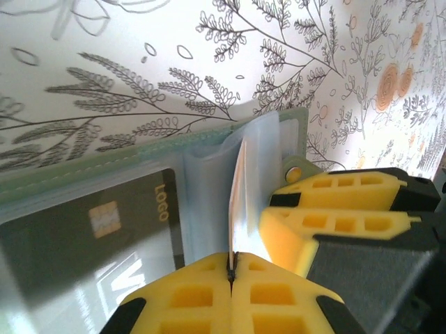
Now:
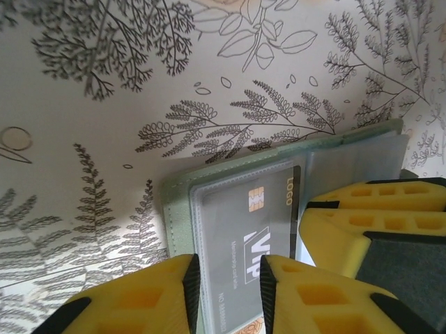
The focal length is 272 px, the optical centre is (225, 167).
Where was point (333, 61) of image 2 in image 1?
[210, 24]
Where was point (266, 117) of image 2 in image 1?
[118, 106]
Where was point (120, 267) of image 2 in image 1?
out of view
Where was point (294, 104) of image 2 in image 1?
[161, 85]
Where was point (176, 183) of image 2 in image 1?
out of view
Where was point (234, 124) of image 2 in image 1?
[62, 120]
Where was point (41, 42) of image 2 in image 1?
out of view
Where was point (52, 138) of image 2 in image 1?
out of view
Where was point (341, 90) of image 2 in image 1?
[229, 62]
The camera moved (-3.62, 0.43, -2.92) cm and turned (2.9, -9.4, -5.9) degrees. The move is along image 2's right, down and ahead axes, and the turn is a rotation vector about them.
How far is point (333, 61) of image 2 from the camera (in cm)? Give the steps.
Same point in image 1: (210, 24)
Lens distortion: small
Corrected for the turn = (210, 24) rotated by (-2.9, 9.4, 5.9) degrees = (268, 41)
Shift in x = 268 − 333 = -65 px
Pixels from centre = 268 − 225 = 43 px
Depth = (focal length × move right − pixels from centre × move ahead) / shift = (272 × (-3.62) − 43 × (-2.92)) / (-65) = (-984.64 − (-125.56)) / (-65) = -859.08 / (-65) = 13.2 cm
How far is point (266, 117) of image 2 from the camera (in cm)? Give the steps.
Same point in image 1: (118, 106)
Lens distortion: small
Corrected for the turn = (118, 106) rotated by (-2.9, 9.4, 5.9) degrees = (173, 115)
Shift in x = 173 − 266 = -93 px
Pixels from centre = 173 − 225 = -52 px
Depth = (focal length × move right − pixels from centre × move ahead) / shift = (272 × (-3.62) − (-52) × (-2.92)) / (-93) = (-984.64 − 151.84) / (-93) = -1136.48 / (-93) = 12.2 cm
